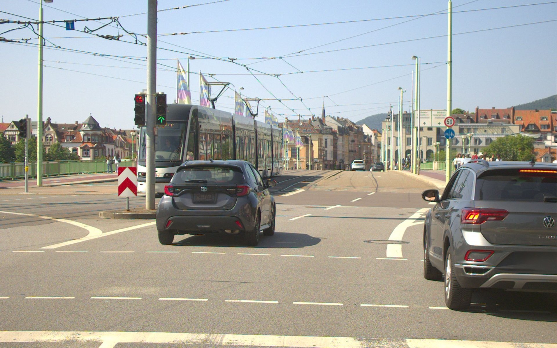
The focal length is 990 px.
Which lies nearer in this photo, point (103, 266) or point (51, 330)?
point (51, 330)

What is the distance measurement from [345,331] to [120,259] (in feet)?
20.9

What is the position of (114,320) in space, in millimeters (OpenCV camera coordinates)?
(-1524, 1397, 9342)

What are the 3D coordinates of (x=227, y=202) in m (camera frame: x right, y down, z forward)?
(-0.80, 0.52, 16.31)

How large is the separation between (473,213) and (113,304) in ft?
12.3

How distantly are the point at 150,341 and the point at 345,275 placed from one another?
17.4ft

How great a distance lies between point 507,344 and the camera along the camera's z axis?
8947 mm

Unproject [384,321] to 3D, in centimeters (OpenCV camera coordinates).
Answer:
(104, 145, 958)

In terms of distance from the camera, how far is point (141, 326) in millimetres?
8978

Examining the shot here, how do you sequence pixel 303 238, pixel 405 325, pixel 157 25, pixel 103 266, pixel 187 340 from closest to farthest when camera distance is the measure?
pixel 187 340 → pixel 405 325 → pixel 103 266 → pixel 303 238 → pixel 157 25

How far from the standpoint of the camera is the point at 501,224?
938 centimetres

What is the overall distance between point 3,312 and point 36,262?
15.4 ft

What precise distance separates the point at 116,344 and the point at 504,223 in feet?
12.6

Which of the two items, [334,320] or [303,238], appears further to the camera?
[303,238]

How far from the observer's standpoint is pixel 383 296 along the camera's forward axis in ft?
37.0

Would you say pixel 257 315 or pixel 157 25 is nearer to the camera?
pixel 257 315

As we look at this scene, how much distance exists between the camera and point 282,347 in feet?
26.6

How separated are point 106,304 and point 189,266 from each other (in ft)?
11.7

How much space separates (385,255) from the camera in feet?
52.6

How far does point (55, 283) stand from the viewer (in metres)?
12.0

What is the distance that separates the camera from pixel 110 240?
18.4 m

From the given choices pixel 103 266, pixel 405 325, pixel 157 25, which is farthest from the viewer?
pixel 157 25

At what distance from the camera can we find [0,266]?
45.0 ft
